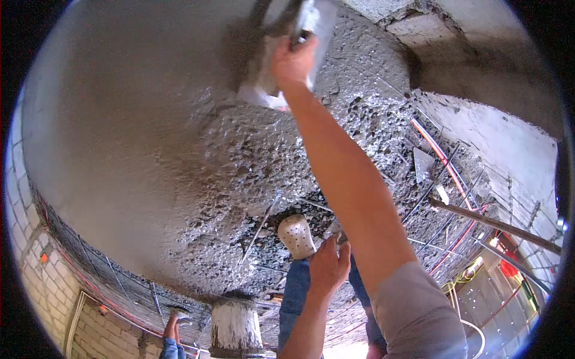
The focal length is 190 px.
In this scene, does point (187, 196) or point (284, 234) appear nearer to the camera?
point (187, 196)

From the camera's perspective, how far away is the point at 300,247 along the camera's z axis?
63.7 cm

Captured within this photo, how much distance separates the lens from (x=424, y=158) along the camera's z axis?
1.844 feet

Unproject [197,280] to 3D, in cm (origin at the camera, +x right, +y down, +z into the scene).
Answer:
(-42.8, 45.7, 70.6)

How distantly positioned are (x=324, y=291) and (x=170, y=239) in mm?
569

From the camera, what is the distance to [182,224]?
1.766 ft

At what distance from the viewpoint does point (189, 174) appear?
1.469 ft

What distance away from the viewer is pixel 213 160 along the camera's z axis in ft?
1.430

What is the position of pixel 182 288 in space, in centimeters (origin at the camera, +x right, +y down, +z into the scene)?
(-56.7, 56.2, 74.9)

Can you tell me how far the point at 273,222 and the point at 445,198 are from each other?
2.518 ft

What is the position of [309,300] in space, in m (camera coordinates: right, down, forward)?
(0.042, 0.238, 0.321)

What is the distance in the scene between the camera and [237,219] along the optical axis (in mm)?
604

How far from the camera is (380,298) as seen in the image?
164 millimetres

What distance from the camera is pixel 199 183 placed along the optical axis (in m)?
0.465

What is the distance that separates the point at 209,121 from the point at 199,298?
3.234 ft

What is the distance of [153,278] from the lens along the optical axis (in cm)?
73.4

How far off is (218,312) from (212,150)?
0.863 m

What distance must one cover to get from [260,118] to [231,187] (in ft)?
0.695

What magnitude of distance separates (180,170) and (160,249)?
41.3 centimetres
